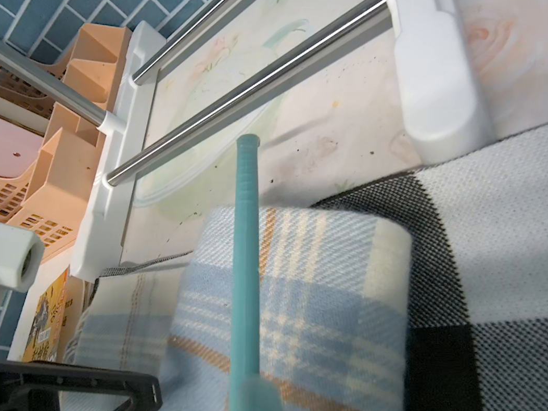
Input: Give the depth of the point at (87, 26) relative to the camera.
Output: 56.4 centimetres
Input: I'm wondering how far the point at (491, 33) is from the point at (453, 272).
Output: 13.8 centimetres
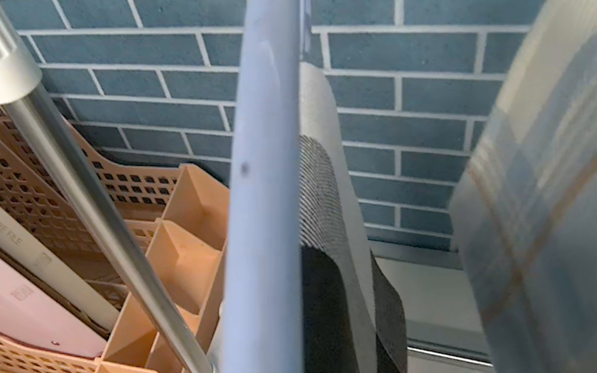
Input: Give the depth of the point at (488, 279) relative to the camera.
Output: 33.1 centimetres
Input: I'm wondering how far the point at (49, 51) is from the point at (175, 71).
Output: 15.9 centimetres
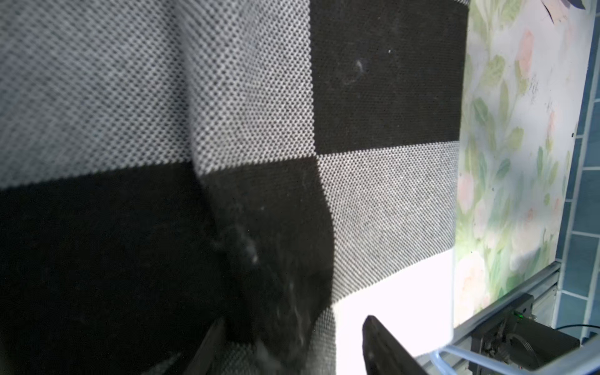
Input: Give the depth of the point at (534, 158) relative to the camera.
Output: 31.0 centimetres
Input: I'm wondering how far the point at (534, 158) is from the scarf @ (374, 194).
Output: 36.7 centimetres
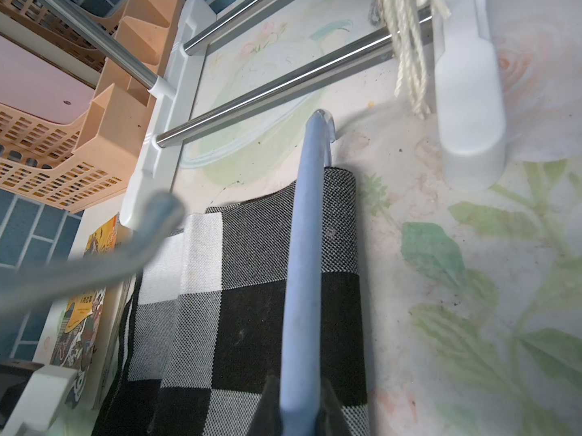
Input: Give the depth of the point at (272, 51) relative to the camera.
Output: 36.7 centimetres
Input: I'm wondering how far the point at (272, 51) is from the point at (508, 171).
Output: 30.6 centimetres
